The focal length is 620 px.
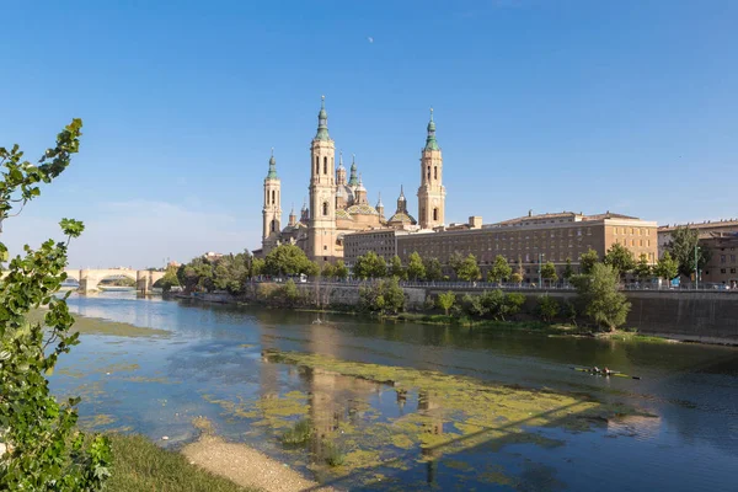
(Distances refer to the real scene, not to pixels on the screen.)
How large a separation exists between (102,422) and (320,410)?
10.7m

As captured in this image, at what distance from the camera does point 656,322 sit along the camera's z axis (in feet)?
211

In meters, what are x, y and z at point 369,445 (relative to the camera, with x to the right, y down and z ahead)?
(0.03, 8.57, 26.62)

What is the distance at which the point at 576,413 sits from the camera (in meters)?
32.4

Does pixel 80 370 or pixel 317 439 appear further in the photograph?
pixel 80 370

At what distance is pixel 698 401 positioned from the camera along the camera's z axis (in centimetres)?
3500

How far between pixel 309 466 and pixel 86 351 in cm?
3658

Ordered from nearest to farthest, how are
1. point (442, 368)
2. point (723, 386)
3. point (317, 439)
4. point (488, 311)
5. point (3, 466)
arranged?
point (3, 466), point (317, 439), point (723, 386), point (442, 368), point (488, 311)

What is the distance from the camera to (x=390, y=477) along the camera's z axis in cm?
2284

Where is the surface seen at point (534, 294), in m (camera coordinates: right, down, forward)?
(20.86, 6.13, 78.25)

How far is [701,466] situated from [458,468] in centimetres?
984

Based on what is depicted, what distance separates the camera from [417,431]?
95.0 feet

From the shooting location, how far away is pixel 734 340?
5659cm

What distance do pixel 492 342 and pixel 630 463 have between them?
119 ft

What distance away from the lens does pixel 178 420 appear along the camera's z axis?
30.5 metres

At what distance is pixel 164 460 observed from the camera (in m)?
23.2

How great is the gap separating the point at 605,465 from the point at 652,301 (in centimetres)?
4601

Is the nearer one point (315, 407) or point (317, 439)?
point (317, 439)

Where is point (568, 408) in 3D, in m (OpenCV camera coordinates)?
(10.80, 8.81, 33.53)

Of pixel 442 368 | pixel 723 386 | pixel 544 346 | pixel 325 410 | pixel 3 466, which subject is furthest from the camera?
pixel 544 346

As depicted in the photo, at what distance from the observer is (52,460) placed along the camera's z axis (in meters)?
7.22

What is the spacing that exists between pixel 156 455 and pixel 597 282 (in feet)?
173

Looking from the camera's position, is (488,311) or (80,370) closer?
(80,370)
